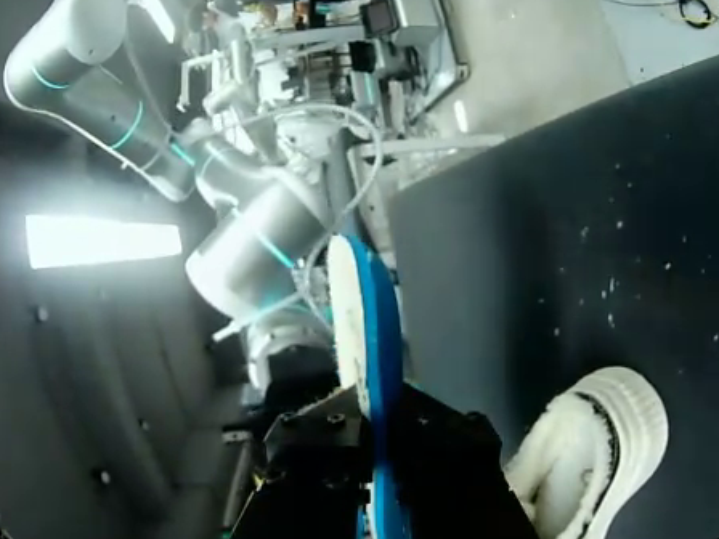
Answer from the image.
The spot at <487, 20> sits one hundred fourteen centimetres from the camera.
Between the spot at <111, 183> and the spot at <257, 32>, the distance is two hundred thirty-six centimetres.
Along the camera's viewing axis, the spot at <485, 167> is twenty-eight centimetres out.
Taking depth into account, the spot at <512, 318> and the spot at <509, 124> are one hundred twenty-eight centimetres apart.
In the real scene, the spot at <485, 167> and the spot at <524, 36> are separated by one hundred seventeen centimetres, point to point.
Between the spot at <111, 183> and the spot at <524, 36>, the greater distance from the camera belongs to the spot at <111, 183>.
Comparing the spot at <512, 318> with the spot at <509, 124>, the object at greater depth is the spot at <509, 124>.
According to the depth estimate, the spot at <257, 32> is one hundred fifty-seven centimetres from the camera.
